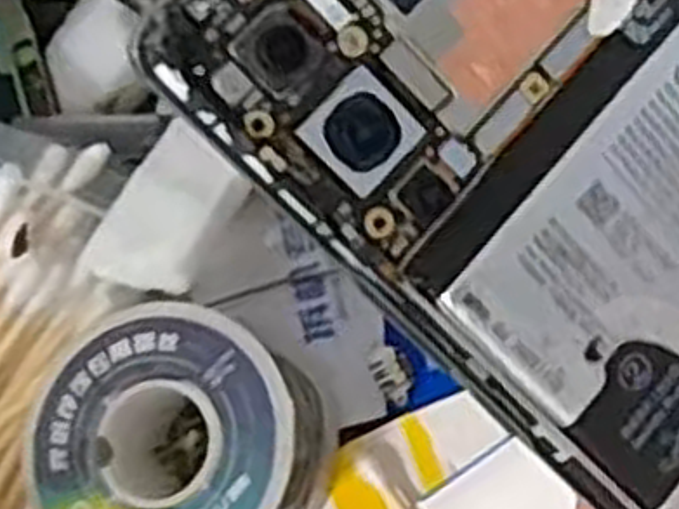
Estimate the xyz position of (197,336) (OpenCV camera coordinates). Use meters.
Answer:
(-0.027, 0.016, 0.252)

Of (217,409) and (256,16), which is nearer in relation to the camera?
(256,16)

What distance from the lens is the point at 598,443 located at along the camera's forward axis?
0.189m

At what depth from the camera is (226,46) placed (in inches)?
6.79

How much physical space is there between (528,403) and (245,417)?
79mm

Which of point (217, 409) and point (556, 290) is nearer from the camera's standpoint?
point (556, 290)

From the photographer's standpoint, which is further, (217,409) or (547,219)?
(217,409)

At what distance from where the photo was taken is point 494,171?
0.600 ft

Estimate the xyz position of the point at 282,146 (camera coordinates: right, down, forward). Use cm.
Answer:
(-0.8, -1.5, 17.5)

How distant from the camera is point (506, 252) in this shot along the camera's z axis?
7.21 inches

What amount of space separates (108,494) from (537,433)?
0.334 ft

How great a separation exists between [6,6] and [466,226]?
166 mm

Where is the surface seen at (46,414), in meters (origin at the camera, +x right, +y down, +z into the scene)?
(-0.056, 0.031, 0.259)

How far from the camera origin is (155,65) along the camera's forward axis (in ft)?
0.558

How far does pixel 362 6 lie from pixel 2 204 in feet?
0.399

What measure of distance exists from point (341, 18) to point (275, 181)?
25 millimetres

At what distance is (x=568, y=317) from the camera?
186mm

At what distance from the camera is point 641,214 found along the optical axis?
18.9 cm

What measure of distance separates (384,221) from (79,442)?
0.343 ft

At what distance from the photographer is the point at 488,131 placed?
18.3cm

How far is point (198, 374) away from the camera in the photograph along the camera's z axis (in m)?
0.250
